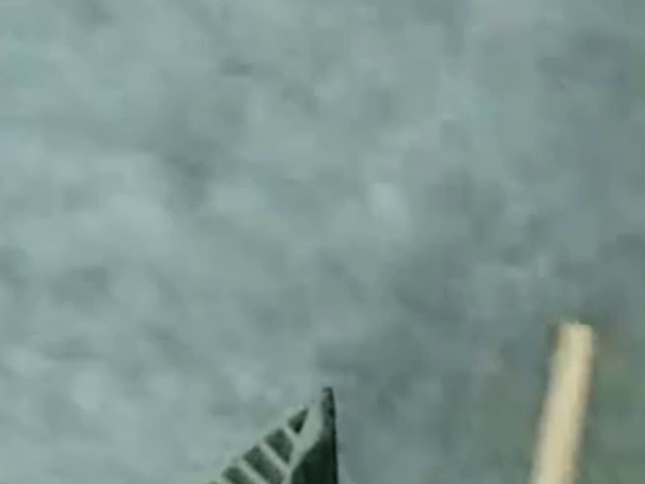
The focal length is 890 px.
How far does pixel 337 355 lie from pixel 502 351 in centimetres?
2.3

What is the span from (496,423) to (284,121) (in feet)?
0.17

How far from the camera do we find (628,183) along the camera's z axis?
0.380ft

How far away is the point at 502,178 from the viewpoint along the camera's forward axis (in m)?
0.12

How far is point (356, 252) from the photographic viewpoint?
0.398 feet

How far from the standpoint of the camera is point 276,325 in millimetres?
124

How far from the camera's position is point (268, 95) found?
11.9 cm

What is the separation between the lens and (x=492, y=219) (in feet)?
0.39

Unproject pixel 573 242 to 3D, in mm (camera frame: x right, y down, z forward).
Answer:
(34, 0, 118)

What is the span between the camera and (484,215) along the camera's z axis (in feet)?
0.39

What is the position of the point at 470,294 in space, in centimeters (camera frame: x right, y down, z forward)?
(2.0, 0.7, 12.1)

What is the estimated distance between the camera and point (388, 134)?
0.12 m

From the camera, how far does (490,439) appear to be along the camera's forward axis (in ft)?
0.41

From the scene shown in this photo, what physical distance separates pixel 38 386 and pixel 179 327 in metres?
0.02

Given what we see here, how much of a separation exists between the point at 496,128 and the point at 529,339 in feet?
0.10

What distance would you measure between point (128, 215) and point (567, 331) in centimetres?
6.2

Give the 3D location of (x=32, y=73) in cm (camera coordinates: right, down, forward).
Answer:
(-3.7, -2.1, 12.1)

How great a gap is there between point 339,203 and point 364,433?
0.03 metres
